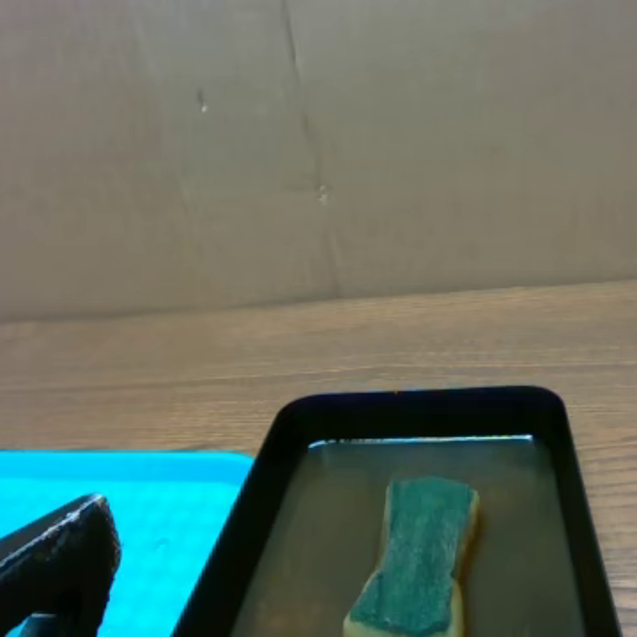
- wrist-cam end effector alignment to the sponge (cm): right by 1.0, then down by 15.4
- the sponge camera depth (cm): 25.8
